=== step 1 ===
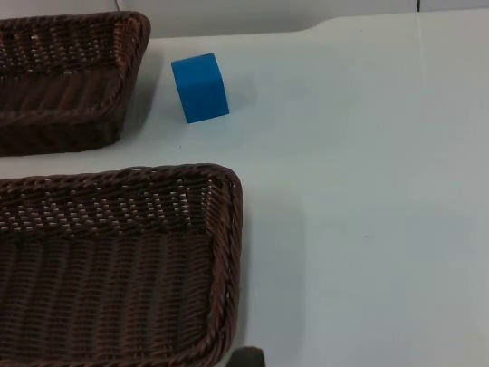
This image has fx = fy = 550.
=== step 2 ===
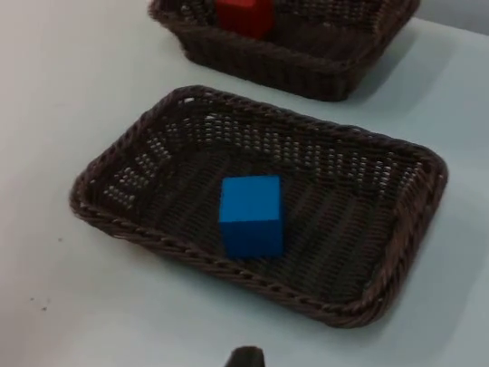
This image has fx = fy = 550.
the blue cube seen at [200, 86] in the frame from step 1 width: 5 centimetres
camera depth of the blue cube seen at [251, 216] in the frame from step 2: 44 centimetres
